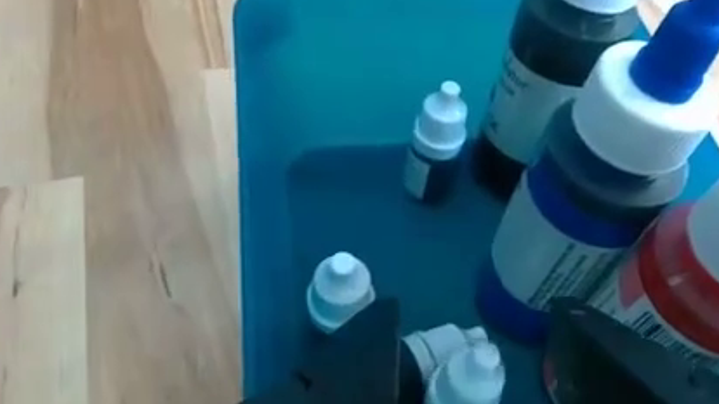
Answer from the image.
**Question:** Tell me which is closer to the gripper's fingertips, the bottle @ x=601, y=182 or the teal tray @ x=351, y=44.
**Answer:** The bottle

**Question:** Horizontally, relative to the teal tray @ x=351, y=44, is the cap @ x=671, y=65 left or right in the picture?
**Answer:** Right

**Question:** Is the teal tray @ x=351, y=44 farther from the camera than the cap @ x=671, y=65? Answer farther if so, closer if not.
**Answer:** Farther

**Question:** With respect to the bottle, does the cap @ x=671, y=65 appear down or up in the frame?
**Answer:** Up

